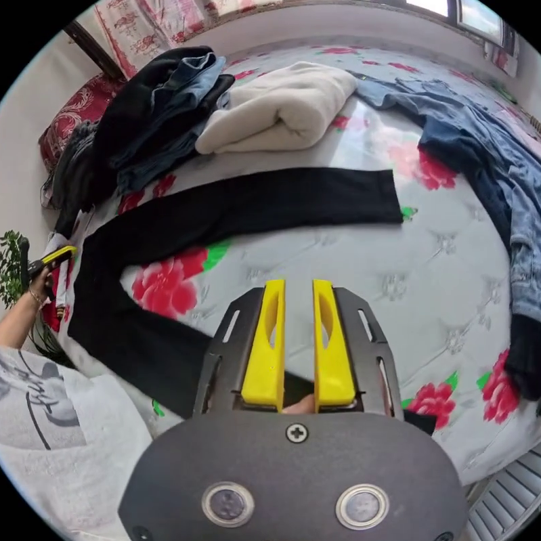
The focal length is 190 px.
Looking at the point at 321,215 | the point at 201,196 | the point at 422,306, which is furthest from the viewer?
the point at 201,196

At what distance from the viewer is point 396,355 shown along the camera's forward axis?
19.6 centimetres

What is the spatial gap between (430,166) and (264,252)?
367mm

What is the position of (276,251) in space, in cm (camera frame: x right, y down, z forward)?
(0.9, -2.9, 28.7)

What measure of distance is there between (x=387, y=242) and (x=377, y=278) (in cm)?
6.0

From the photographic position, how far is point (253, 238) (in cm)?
30.6

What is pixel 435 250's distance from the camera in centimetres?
21.8

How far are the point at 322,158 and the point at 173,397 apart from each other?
50.7 cm

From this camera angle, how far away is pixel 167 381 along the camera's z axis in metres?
0.266

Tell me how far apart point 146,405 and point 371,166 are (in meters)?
0.626

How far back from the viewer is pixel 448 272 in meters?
0.202

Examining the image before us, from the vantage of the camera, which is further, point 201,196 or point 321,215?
point 201,196

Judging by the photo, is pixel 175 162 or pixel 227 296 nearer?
pixel 227 296

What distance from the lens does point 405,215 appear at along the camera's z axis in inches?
9.69

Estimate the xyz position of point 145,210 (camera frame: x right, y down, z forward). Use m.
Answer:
(-0.331, -0.159, 0.433)

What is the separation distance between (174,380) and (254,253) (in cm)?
25.0

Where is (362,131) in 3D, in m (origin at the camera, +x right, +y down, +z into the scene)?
(0.191, -0.309, 0.323)

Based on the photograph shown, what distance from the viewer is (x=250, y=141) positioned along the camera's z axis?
0.350m

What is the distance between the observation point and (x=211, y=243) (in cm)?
32.9

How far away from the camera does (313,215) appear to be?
0.285 meters

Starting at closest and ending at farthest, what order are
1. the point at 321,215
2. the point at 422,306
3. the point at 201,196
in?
the point at 422,306 → the point at 321,215 → the point at 201,196

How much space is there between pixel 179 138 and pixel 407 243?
1.718 feet

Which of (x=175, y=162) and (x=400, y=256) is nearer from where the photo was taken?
(x=400, y=256)
